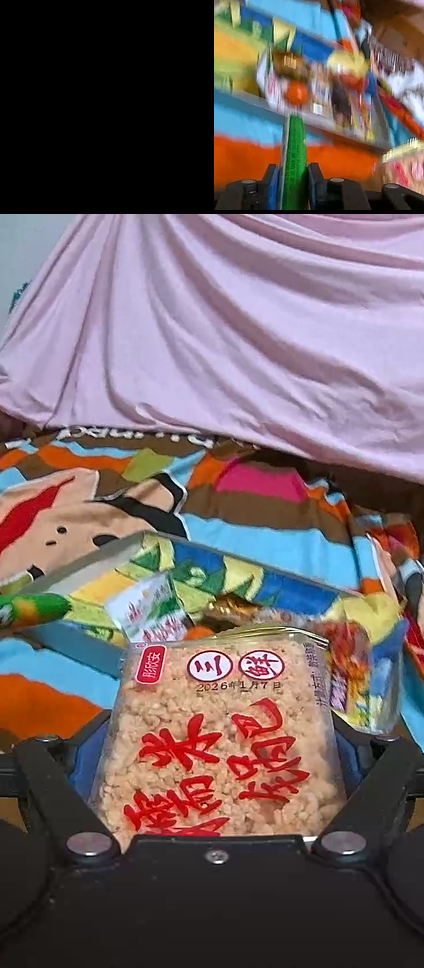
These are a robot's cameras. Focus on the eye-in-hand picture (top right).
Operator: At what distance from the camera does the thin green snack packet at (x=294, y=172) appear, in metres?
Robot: It's roughly 0.138m from the lens.
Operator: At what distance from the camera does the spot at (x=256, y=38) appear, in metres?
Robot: It's roughly 0.461m from the lens.
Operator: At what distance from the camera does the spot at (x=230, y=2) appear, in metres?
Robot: It's roughly 0.454m from the lens.
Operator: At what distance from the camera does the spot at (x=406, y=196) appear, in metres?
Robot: It's roughly 0.090m from the lens.
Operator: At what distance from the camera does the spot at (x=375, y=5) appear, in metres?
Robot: It's roughly 0.873m from the lens.
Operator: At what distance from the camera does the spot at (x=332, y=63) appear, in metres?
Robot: It's roughly 0.537m from the lens.
